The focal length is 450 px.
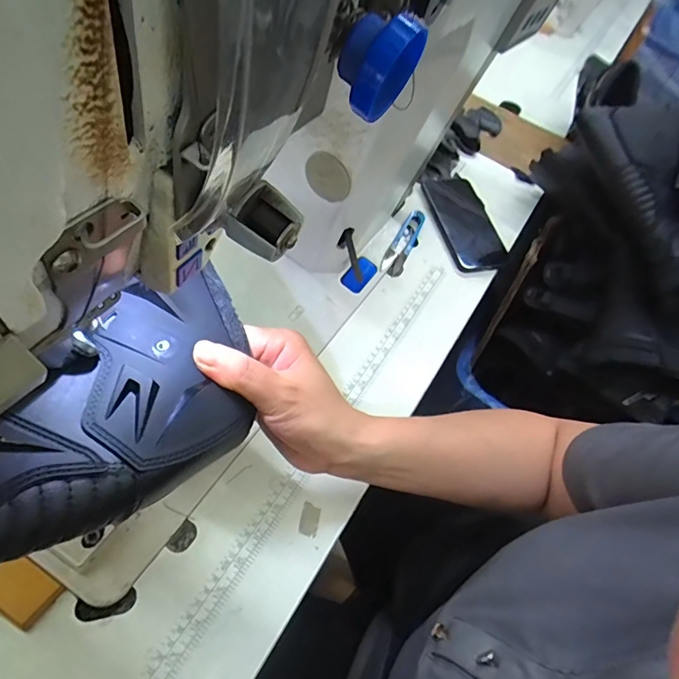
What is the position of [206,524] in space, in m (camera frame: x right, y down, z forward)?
(-0.112, 0.156, 0.373)

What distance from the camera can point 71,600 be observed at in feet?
1.09

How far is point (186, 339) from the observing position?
248mm

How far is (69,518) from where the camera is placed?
187 mm

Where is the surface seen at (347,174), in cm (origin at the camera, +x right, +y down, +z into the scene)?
(0.7, -14.3, 38.7)

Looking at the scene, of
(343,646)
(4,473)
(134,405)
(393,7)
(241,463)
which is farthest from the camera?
(343,646)

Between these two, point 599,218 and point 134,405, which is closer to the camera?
point 134,405

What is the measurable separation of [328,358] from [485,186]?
38.4 centimetres

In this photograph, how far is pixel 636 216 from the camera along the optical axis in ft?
1.67

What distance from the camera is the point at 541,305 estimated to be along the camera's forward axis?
624 mm

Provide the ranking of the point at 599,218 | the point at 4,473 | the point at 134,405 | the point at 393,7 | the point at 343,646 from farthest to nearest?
the point at 599,218 → the point at 343,646 → the point at 134,405 → the point at 4,473 → the point at 393,7

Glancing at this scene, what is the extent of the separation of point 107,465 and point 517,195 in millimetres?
670

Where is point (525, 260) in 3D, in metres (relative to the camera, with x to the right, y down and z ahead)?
(0.257, -0.110, 0.615)

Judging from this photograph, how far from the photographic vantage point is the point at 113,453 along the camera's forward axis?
20.4 cm

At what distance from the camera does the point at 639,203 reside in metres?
0.50

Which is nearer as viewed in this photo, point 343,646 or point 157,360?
point 157,360

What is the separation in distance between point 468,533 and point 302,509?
7.10 inches

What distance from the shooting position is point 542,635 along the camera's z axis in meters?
0.24

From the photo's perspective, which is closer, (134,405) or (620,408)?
(134,405)

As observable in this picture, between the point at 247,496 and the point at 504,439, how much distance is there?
225 millimetres

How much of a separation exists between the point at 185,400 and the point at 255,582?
0.668ft

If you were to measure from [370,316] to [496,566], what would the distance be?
28.9cm

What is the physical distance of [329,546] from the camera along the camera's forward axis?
0.38 m
